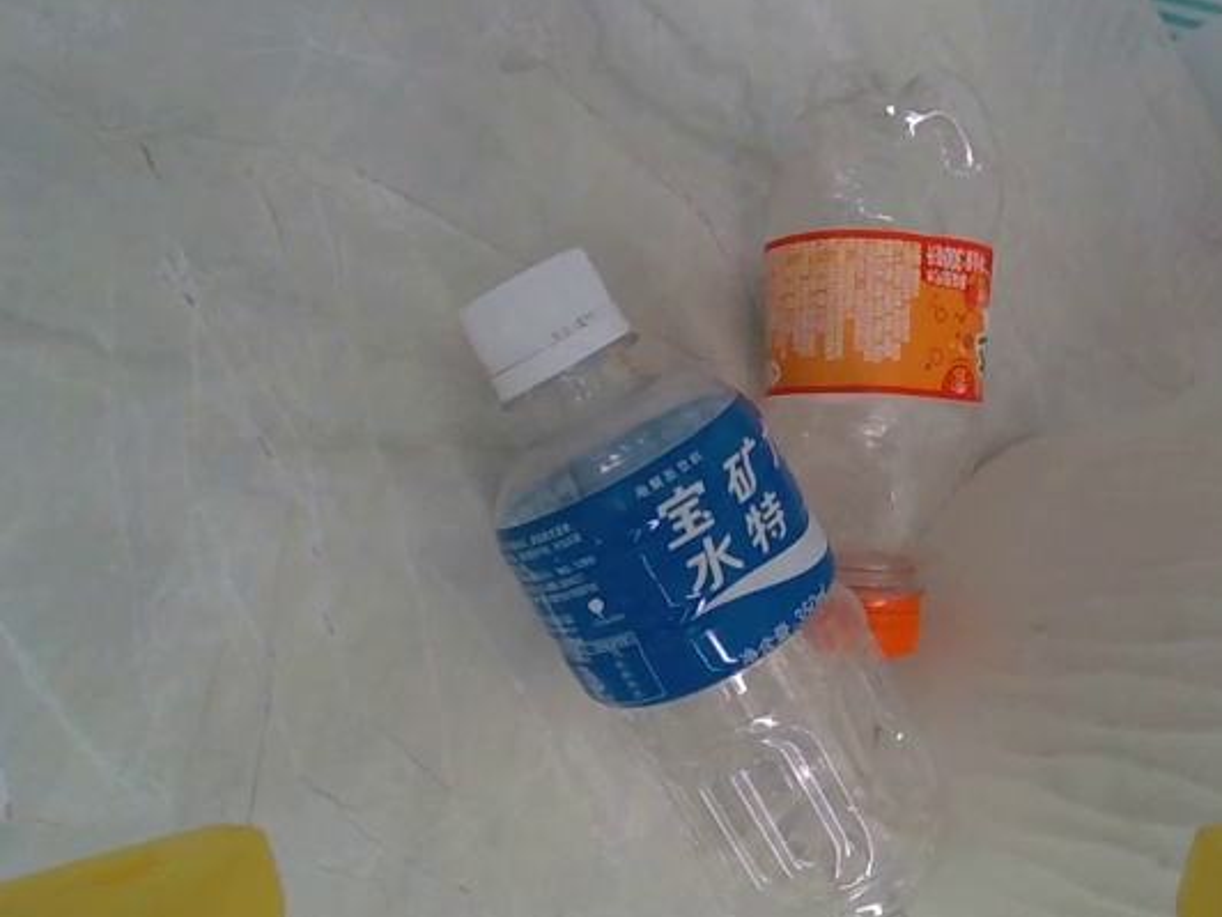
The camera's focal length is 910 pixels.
<question>Suppose you set the blue-labelled bottle at (667, 550) and the white cap at (538, 322) one over the other. Which one could fully conceal the other beneath it, the blue-labelled bottle at (667, 550) or the white cap at (538, 322)?</question>
<answer>the blue-labelled bottle</answer>
<question>If someone assumed the blue-labelled bottle at (667, 550) was exactly as large as the white cap at (538, 322), would they underestimate or overestimate the size of the blue-labelled bottle at (667, 550)?</question>
<answer>underestimate</answer>
